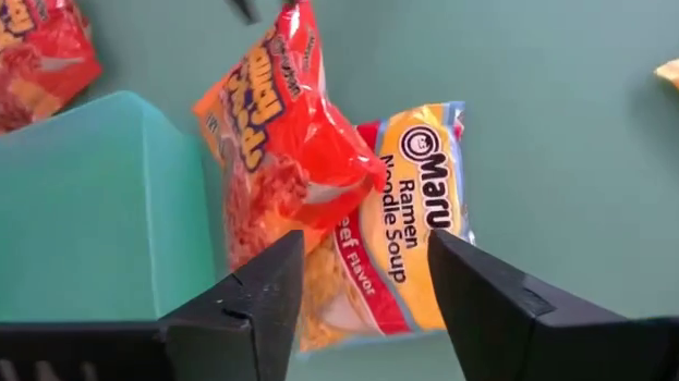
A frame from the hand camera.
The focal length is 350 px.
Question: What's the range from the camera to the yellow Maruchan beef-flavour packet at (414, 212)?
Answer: Maybe 185mm.

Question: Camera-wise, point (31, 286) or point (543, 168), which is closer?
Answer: It looks like point (543, 168) is nearer.

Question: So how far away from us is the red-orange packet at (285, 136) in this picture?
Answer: It's 181mm away.

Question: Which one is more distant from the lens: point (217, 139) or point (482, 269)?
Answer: It's point (217, 139).

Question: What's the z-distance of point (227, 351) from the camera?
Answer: 48mm.

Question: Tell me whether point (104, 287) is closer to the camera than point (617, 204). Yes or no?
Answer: no

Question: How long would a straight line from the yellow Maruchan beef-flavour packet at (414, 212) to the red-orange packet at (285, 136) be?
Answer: Straight line: 77mm.

